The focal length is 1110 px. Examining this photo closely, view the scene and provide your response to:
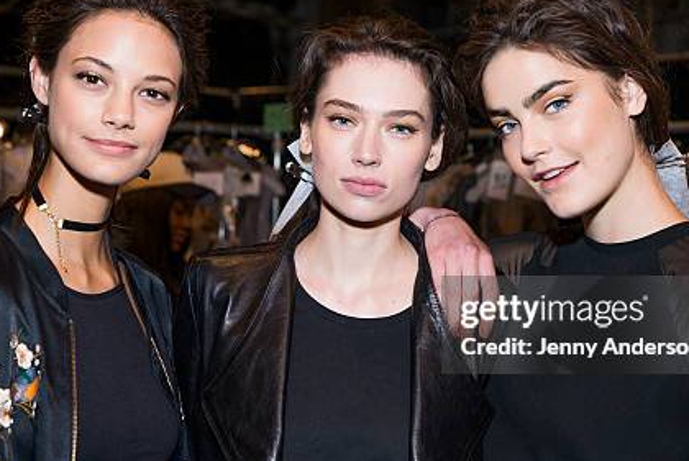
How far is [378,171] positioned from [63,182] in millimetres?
612

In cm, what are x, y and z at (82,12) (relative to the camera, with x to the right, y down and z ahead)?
(-51, -42, 215)

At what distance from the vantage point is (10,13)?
7.99 metres

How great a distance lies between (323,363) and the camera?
2.14m

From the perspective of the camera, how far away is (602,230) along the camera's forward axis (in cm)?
204

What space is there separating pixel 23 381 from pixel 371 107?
32.3 inches

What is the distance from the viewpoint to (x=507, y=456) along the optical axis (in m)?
2.06

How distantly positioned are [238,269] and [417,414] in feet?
1.53

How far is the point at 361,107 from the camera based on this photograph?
2.16 m

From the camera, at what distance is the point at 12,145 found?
4675mm

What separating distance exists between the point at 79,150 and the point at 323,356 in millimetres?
606

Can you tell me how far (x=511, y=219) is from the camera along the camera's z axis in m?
4.50

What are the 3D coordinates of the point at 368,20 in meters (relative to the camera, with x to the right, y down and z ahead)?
(0.05, -0.43, 2.26)

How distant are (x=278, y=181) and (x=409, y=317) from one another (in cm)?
294

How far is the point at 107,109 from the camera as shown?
2070 millimetres

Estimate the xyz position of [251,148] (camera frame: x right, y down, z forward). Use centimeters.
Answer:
(-40, -36, 483)

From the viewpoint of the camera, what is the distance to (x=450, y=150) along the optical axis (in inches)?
91.0

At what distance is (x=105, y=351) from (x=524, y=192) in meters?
2.67
